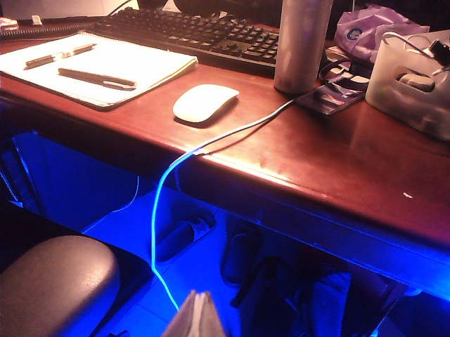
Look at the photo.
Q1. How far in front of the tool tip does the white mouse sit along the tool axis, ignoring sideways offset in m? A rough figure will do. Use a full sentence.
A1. Along the gripper's pointing direction, the white mouse lies ahead of the fingertips by 0.35 m.

